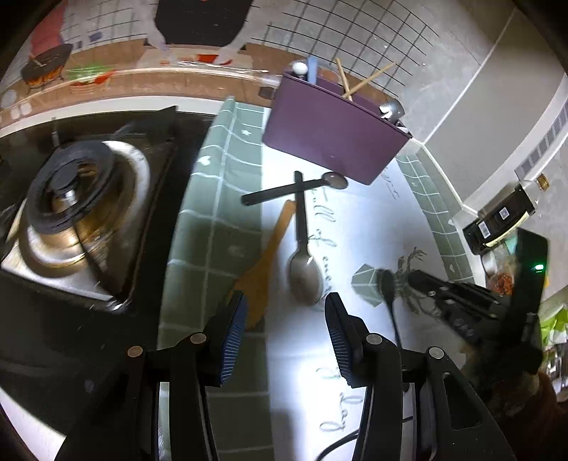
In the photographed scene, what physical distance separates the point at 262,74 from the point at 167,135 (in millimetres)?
209

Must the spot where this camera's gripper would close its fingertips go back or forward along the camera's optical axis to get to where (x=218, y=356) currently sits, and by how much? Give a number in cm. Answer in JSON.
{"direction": "back", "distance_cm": 6.2}

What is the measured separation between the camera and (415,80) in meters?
0.290

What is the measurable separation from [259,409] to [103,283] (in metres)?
0.149

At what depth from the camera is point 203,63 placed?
0.259m

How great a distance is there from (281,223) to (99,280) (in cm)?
17.6

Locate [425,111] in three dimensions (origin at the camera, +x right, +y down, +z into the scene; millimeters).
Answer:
(314, -285, 348)

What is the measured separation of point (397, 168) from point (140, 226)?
45.3cm

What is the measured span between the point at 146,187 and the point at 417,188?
1.522 ft

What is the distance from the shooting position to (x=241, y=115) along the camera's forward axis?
30.2 centimetres

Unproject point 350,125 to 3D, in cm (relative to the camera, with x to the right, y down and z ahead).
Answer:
(8.1, -14.1, 23.5)

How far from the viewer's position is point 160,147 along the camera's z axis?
203mm

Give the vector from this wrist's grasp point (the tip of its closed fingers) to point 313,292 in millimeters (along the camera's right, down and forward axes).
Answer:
(26, 13, 59)

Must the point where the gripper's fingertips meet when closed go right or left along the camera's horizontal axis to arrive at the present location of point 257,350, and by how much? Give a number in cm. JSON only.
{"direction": "left", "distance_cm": 2.0}

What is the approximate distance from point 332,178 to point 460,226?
0.354 m

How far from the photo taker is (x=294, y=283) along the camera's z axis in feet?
0.619

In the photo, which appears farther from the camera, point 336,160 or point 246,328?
point 336,160

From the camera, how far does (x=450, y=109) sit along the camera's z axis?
328 mm

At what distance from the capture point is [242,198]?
0.701 ft

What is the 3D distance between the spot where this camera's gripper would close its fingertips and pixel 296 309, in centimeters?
5.2

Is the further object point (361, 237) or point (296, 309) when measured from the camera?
point (361, 237)

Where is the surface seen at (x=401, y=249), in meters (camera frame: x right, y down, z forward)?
(0.157, 0.013, 0.265)

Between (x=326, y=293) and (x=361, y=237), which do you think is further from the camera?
(x=361, y=237)

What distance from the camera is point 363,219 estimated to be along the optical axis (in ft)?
0.876

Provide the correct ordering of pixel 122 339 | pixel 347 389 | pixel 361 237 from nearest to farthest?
pixel 122 339 < pixel 347 389 < pixel 361 237

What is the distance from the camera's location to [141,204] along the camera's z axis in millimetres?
166

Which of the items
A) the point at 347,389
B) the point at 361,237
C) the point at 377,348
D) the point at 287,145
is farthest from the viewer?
the point at 287,145
